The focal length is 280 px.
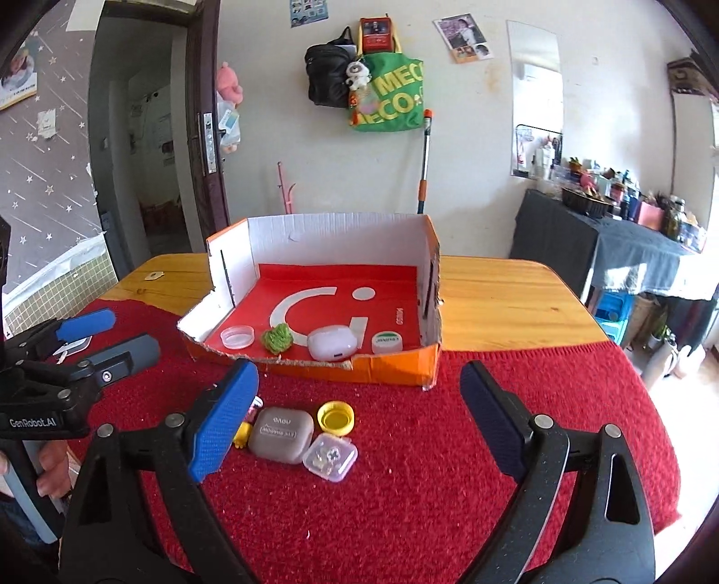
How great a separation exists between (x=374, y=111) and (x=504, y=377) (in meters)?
1.159

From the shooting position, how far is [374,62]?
901 mm

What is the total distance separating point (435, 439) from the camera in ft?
0.655

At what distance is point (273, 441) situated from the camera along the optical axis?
0.186 metres

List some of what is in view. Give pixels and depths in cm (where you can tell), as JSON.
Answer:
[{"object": "clear small box", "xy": [330, 455]}, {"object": "grey case", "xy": [282, 433], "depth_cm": 19.2}, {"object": "orange cardboard box", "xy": [396, 366], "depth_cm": 22.8}, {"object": "yellow cap", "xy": [336, 418], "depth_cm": 22.1}]

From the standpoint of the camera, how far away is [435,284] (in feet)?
0.938

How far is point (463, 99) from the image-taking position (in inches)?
40.51

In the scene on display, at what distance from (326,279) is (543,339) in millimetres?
332

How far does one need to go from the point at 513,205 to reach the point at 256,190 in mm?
1419

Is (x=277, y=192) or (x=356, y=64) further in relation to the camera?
(x=277, y=192)

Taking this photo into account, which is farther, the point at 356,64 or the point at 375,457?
the point at 356,64

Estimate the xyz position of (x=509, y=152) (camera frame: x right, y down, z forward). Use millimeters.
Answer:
(749, -660, 1103)

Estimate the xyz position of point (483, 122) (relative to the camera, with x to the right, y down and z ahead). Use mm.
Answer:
(604, -784, 1063)

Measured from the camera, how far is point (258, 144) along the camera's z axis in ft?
4.368

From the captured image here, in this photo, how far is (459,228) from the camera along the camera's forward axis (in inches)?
53.45

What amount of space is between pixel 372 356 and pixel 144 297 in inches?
19.45

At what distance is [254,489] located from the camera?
6.35 inches

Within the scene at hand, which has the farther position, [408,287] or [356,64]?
[356,64]
